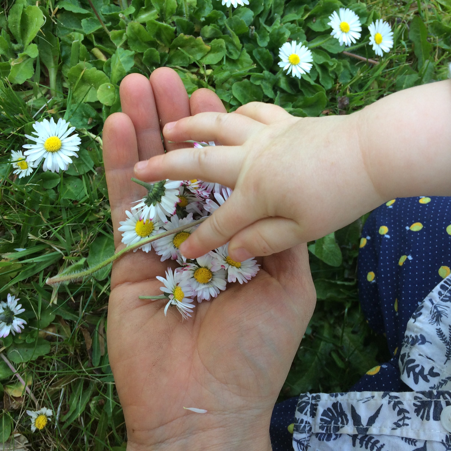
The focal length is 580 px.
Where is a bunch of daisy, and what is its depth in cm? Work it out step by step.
Position in the image: (179, 218)
Edges: (157, 181), (210, 299)
Apparent size = sqrt((210 - 157)^2 + (299 - 181)^2) = 129 px
Actual size ≈ 5.4 cm
Depth = focal length * actual size / apparent size = 580 * 5.4 / 129 = 24.3 cm
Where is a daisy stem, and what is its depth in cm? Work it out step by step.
Position in the image: (117, 255)
Edges: (47, 283), (206, 217)
Apparent size = sqrt((206 - 47)^2 + (283 - 217)^2) = 172 px
Actual size ≈ 7.3 cm
Depth = focal length * actual size / apparent size = 580 * 7.3 / 172 = 24.6 cm
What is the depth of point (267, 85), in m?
0.303
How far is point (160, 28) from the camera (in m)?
0.288
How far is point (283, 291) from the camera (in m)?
0.234
